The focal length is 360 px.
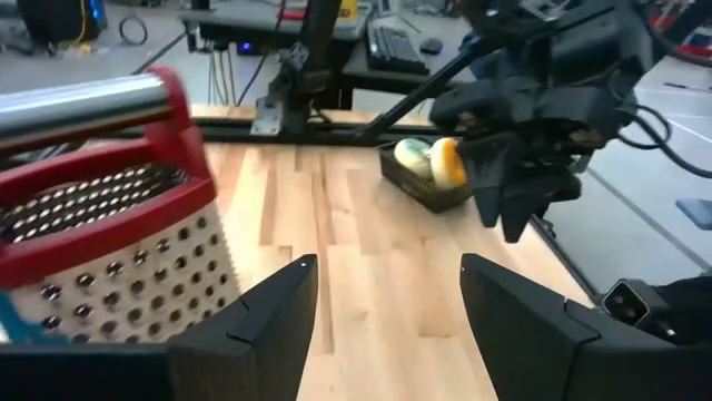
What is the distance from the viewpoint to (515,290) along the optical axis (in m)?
0.079

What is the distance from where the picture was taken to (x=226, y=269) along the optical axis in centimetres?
24.1

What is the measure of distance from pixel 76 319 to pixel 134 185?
8.6 centimetres

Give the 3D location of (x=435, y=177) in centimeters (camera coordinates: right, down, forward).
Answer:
(11.2, -3.8, 53.0)

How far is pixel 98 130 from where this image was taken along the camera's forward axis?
0.176 metres

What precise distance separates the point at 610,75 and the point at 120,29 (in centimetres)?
512.5

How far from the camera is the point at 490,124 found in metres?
0.301

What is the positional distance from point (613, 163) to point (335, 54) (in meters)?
2.939

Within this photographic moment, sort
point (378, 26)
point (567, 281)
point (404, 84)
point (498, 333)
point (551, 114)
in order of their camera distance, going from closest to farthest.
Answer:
point (498, 333) → point (551, 114) → point (567, 281) → point (404, 84) → point (378, 26)

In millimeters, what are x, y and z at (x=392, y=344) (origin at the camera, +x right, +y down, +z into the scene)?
(33, 140, 358)

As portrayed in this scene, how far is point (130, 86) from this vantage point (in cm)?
18.1

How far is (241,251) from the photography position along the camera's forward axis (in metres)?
0.444

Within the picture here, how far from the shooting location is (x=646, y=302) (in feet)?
1.208

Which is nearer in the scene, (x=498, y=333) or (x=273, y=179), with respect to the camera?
(x=498, y=333)

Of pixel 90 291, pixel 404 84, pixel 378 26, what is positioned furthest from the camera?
pixel 378 26

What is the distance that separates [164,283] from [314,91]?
494 millimetres

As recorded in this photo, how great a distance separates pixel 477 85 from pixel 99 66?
406.3 cm

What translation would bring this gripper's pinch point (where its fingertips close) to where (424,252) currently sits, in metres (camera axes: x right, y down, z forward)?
(0.076, 0.045, 0.367)

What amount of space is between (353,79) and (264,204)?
531mm

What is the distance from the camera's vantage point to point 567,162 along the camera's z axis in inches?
13.63

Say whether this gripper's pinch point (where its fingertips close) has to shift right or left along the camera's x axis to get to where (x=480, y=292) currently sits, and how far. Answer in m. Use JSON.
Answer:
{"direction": "right", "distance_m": 0.021}

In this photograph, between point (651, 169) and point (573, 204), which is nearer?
point (573, 204)

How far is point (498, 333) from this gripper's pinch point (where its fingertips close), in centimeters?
3.6

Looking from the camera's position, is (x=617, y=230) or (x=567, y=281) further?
(x=617, y=230)

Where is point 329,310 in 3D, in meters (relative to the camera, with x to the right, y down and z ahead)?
(-0.031, 0.114, 0.385)

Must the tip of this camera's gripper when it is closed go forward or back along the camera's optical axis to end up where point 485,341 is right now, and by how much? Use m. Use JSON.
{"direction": "back", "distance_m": 0.019}

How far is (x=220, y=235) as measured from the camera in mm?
227
